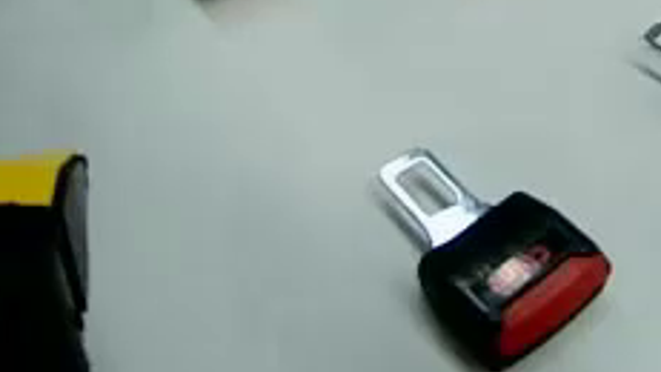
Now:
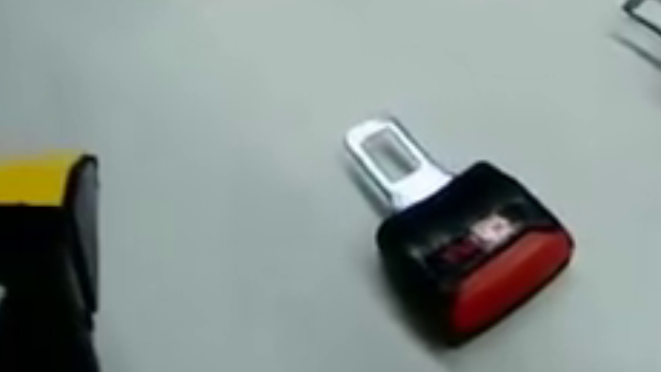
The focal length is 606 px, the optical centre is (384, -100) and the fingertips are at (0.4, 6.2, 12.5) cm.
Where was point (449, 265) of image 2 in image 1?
[493, 294]
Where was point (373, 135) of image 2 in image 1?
[407, 170]
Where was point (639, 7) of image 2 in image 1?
[660, 36]
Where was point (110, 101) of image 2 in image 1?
[133, 136]
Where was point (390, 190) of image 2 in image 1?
[427, 224]
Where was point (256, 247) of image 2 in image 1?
[292, 281]
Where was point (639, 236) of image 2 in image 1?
out of view
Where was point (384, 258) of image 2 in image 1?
[426, 291]
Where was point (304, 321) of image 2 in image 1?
[345, 353]
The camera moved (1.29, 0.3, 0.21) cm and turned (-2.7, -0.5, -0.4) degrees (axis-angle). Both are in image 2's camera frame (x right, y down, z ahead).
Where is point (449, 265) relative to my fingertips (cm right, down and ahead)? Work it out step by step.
Match in image 1: (493, 294)
Lens distortion: too large to triangulate
Depth by eye ~ 14.6 cm
Right of the camera ~ 1.8 cm
Down from the camera ~ 10.2 cm
From the fingertips = (right, down, depth) - fingertips = (1.8, 10.2, 14.6) - (0.4, 6.2, 12.5) = (1.4, 4.0, 2.1) cm
Would closing now pinch that exact spot? no
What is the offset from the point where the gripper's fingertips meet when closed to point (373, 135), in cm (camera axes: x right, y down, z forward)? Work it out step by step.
Match in image 1: (407, 170)
Lens distortion: significant, but it mostly cancels in the depth
Without the rotation = (407, 170) rotated by (2.7, 0.5, 0.4) degrees = (410, 137)
Disparity in x = 410 - 373 = 37 px
Pixels from centre = 410 - 384 = 26 px
Depth = (focal length * move right - pixels from centre * move ahead) / disparity = (606 * 1.29 - 26 * 0.21) / 37 = (781.74 - 5.46) / 37 = 776.28 / 37 = 21.0 cm
Right of the camera ~ -0.4 cm
Down from the camera ~ 8.6 cm
From the fingertips = (right, down, depth) - fingertips = (-0.4, 8.6, 21.0) - (0.4, 6.2, 12.5) = (-0.8, 2.4, 8.5) cm
Would closing now pinch that exact spot? no
